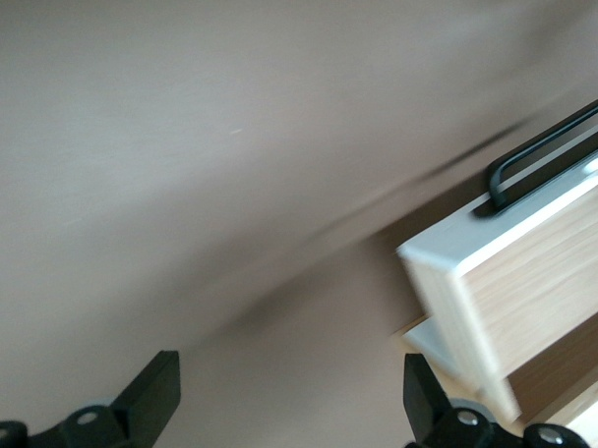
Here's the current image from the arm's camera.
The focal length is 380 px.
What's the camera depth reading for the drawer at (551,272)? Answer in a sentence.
From where the picture was taken, the drawer at (551,272) is about 37.1 centimeters away.
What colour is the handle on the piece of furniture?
Black
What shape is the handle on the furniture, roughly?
A long bar with a bent end
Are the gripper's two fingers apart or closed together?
Apart
